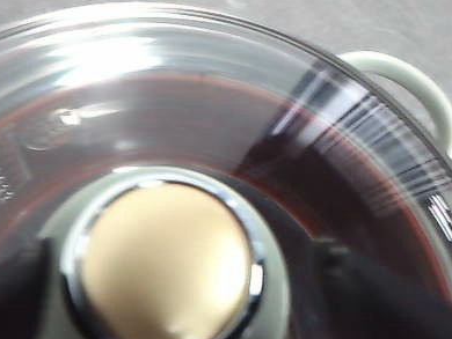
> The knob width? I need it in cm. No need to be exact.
4
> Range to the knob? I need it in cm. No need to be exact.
12
